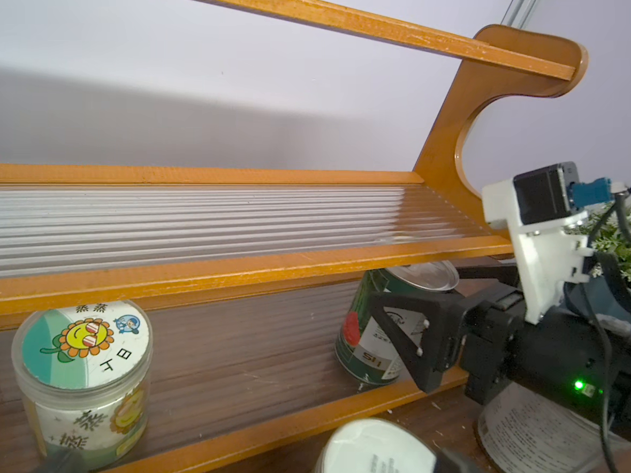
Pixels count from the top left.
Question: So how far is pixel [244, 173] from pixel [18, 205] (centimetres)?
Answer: 18.4

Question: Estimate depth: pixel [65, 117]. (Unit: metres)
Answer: 0.369

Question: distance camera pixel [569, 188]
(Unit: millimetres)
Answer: 258

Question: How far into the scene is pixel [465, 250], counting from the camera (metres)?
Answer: 0.336

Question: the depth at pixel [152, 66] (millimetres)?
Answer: 401

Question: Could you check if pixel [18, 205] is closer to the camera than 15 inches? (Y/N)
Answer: Y

